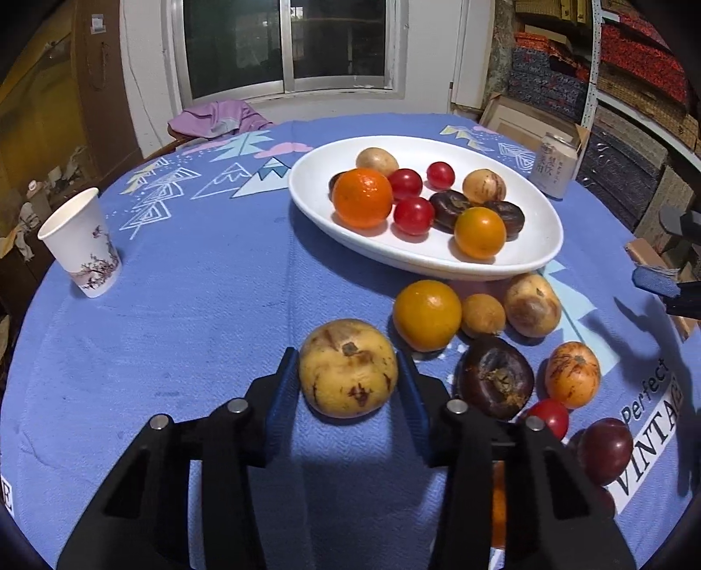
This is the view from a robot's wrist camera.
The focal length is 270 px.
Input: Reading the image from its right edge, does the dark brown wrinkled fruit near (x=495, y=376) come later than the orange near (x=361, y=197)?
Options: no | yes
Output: no
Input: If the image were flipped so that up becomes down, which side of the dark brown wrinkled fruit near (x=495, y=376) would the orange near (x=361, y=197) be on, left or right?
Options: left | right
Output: left
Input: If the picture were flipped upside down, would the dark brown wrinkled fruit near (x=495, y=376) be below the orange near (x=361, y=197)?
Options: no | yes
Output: no
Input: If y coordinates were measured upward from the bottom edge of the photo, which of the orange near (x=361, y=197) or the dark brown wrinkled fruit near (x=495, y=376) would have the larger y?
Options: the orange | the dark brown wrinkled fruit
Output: the orange
